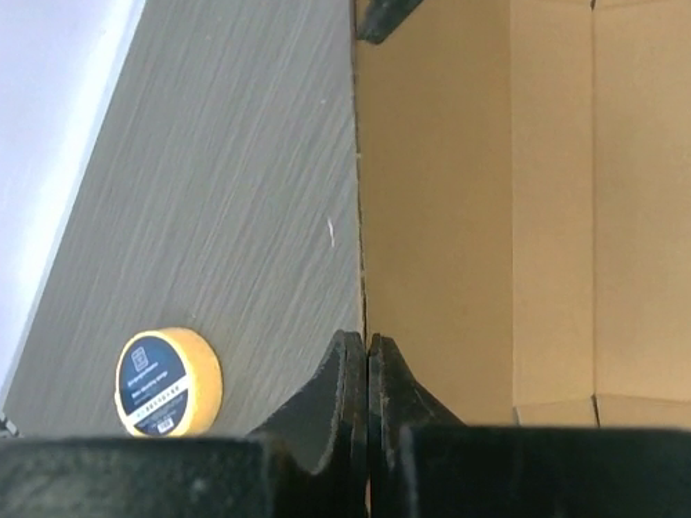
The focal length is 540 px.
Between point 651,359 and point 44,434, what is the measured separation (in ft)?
2.15

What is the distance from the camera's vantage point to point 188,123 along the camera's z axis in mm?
548

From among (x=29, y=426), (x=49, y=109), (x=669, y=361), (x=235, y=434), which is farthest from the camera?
(x=29, y=426)

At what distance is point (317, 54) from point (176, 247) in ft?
0.76

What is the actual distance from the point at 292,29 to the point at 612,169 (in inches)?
11.78

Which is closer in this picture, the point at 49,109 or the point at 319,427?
the point at 319,427

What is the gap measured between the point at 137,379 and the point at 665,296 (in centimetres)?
44.8

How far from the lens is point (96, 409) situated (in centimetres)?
60.8

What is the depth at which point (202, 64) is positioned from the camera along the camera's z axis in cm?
54.1

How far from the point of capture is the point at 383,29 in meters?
0.12

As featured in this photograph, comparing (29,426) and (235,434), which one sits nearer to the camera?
(235,434)

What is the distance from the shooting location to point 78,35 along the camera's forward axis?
59.5cm

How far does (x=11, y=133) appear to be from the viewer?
0.59 meters

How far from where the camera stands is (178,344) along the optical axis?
498 millimetres

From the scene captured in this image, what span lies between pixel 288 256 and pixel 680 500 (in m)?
0.46

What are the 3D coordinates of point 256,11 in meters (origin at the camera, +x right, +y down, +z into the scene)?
(-0.081, -0.227, 0.508)

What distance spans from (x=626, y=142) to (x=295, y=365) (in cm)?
31.2

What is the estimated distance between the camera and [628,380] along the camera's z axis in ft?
1.12

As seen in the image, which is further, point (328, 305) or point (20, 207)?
point (20, 207)

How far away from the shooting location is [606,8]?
0.35m

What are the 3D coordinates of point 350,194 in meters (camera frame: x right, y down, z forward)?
(0.005, -0.054, 0.454)

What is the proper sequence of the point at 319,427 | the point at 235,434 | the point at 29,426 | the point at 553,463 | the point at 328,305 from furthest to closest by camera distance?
the point at 29,426 → the point at 235,434 → the point at 328,305 → the point at 319,427 → the point at 553,463

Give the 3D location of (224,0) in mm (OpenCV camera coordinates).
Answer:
(-115, -246, 529)
